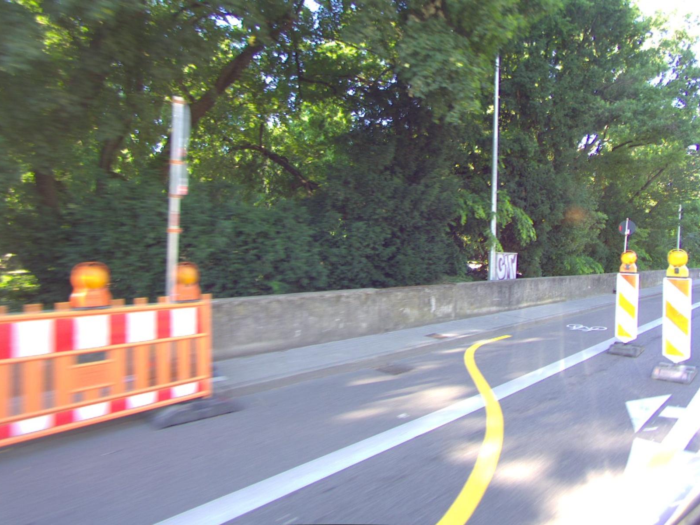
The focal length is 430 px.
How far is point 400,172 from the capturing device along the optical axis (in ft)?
32.3

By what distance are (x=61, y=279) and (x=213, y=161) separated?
34.7 ft

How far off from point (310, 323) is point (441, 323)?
3303mm

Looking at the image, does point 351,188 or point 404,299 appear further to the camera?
point 351,188

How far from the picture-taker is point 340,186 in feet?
30.2

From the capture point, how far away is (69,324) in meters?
3.37

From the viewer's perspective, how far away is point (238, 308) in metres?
5.79

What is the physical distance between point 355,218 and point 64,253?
5.73m

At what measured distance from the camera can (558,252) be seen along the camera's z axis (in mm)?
16197

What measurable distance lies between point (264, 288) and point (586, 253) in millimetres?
15319

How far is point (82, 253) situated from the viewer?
20.2ft

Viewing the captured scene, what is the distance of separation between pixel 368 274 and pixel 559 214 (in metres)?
7.83

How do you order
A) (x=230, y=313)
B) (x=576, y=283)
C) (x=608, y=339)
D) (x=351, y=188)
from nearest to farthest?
(x=230, y=313) < (x=608, y=339) < (x=351, y=188) < (x=576, y=283)

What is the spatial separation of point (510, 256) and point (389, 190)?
5.88 metres

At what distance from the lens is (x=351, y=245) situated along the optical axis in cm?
937

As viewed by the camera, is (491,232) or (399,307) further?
(491,232)

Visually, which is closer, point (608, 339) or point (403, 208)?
point (608, 339)

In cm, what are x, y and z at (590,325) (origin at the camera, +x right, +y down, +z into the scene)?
(534, 134, 980)

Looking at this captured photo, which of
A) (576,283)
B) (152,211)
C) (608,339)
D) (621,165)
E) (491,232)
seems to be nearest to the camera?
(152,211)

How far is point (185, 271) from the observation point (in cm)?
648

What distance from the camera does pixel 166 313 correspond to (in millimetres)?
3972

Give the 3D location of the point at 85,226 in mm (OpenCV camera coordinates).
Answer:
(-3852, -502, 6214)

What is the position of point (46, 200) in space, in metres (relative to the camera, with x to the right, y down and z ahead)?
(-5.23, -1.03, 7.33)
